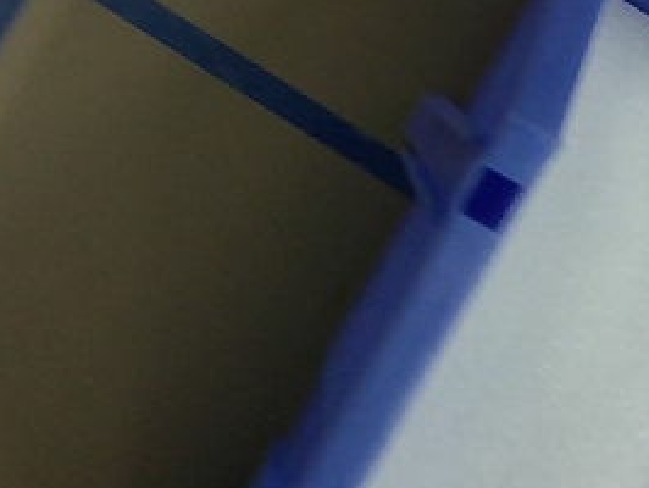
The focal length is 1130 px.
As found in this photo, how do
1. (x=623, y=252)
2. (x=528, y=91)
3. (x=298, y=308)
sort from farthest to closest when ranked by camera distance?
(x=298, y=308)
(x=623, y=252)
(x=528, y=91)

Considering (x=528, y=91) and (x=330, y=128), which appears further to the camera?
(x=330, y=128)

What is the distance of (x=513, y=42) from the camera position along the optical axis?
344 millimetres

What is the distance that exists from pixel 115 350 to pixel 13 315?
1.30 inches

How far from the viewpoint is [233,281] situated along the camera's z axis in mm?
362

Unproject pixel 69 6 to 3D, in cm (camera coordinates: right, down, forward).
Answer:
(-7.7, -7.2, 34.3)

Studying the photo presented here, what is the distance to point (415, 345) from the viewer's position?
0.222m

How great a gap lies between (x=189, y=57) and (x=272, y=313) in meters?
0.085

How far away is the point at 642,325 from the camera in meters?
0.345

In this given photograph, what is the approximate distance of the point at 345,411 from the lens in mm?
227

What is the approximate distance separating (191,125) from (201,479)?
114mm

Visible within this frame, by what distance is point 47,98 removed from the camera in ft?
1.145

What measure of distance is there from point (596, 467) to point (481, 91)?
4.81 inches

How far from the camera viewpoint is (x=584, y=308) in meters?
0.344

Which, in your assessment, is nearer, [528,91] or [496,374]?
[528,91]

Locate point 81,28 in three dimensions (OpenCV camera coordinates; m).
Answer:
(-0.074, -0.066, 0.344)

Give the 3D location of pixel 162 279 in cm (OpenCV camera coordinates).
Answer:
(-5.0, 1.1, 36.2)

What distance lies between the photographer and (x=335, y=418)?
0.754 feet

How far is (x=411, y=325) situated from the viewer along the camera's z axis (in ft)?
0.727

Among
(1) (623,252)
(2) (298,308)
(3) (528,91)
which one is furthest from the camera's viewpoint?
(2) (298,308)

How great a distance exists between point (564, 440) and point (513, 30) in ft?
0.420

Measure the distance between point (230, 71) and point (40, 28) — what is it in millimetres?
58
